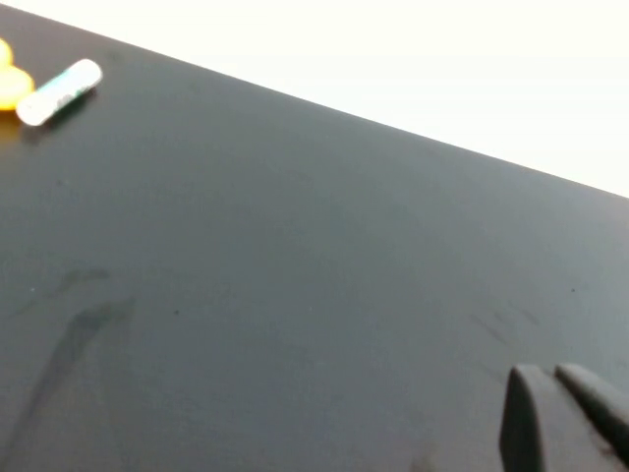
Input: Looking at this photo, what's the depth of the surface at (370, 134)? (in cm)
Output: 61.5 cm
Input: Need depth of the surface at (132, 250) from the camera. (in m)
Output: 0.397 m
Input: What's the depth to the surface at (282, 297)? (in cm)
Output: 40.8 cm
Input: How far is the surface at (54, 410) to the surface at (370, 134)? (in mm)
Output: 417 mm
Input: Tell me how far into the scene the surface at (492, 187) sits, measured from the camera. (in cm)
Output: 61.4 cm
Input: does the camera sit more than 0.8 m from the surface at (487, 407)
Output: No
